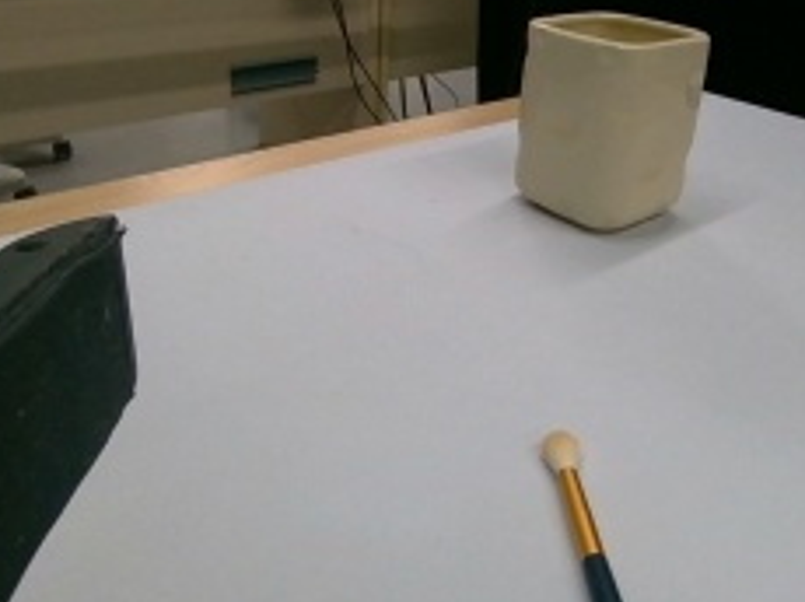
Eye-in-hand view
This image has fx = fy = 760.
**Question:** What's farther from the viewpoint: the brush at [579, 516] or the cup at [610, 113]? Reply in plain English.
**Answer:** The cup, by depth.

